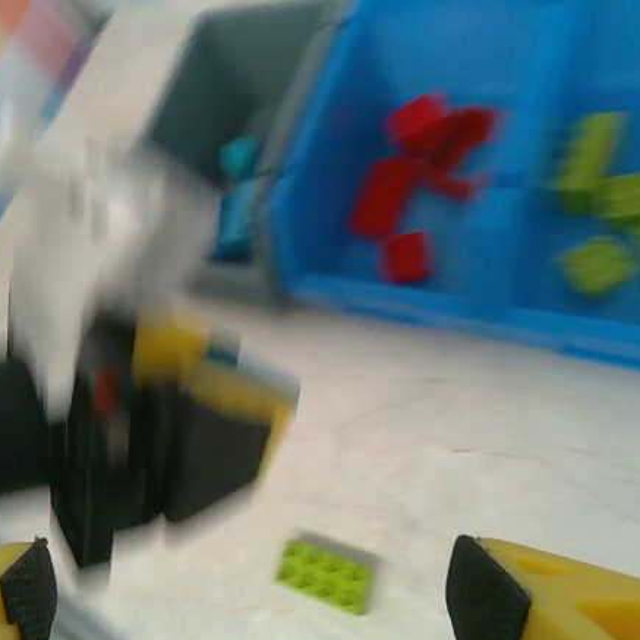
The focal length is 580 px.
If someone behind the camera can't find the green lego near <340, 582>, should I say check to the right or left of the lime green brick near <596, 267>? Answer: Left
If this shot were displayed unmirrored, unlike a selfie preview, is the lime green brick near <596, 267> on the left or right of the green lego near <340, 582>? Answer: Right
